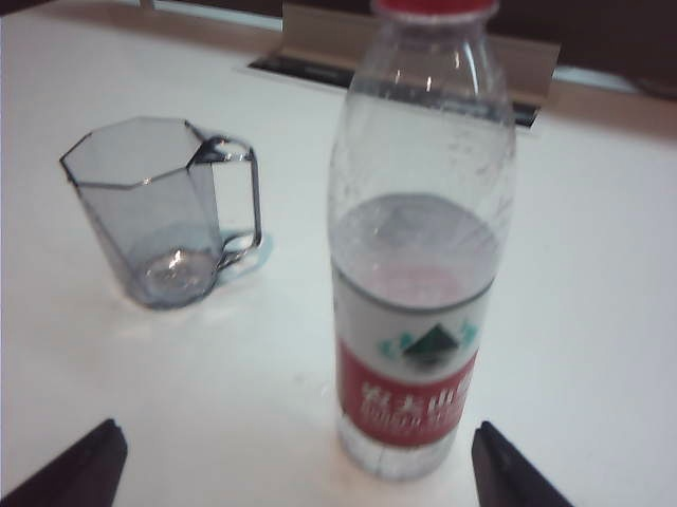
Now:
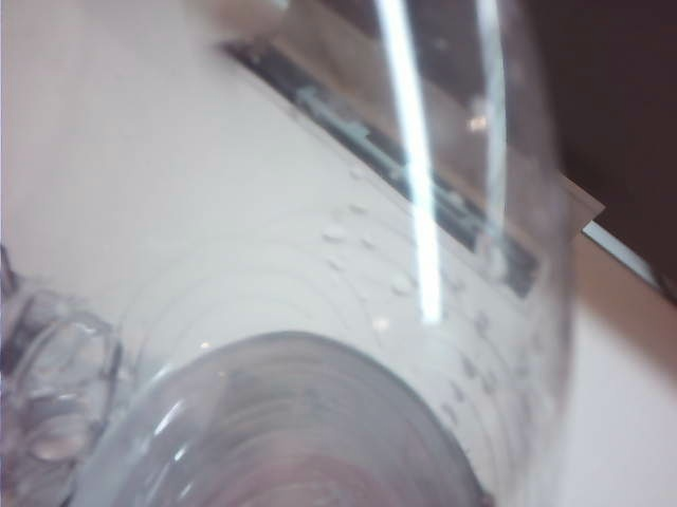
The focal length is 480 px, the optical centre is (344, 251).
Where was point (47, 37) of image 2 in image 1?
[144, 102]
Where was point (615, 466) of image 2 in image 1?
[624, 201]
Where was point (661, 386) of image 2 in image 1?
[658, 152]
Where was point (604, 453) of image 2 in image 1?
[613, 197]
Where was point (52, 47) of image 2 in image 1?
[150, 106]
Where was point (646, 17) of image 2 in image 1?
out of view
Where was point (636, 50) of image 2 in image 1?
out of view
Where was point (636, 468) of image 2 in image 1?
[644, 199]
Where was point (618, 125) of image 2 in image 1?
out of view
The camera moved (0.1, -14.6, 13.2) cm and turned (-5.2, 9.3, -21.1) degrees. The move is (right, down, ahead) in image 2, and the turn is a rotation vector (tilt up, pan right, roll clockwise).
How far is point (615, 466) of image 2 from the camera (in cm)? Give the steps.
Same point in image 1: (624, 201)
Lens distortion: small
Corrected for the turn = (624, 201) rotated by (5.2, -9.3, 21.1) degrees = (537, 247)
Shift in y = 247 - 466 = -219 px
Pixels from centre = 247 - 251 = -4 px
Depth = (focal length * move down - pixels from centre * move ahead) / shift = (480 * (-14.6) - (-4) * 13.2) / (-219) = (-7008 - (-52.8)) / (-219) = -6955.2 / (-219) = 31.8 cm
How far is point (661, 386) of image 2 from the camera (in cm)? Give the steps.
Same point in image 1: (658, 152)
Lens distortion: small
Corrected for the turn = (658, 152) rotated by (5.2, -9.3, 21.1) degrees = (581, 216)
Shift in y = 216 - 386 = -170 px
Pixels from centre = 216 - 251 = -35 px
Depth = (focal length * move down - pixels from centre * move ahead) / shift = (480 * (-14.6) - (-35) * 13.2) / (-170) = (-7008 - (-462)) / (-170) = -6546 / (-170) = 38.5 cm
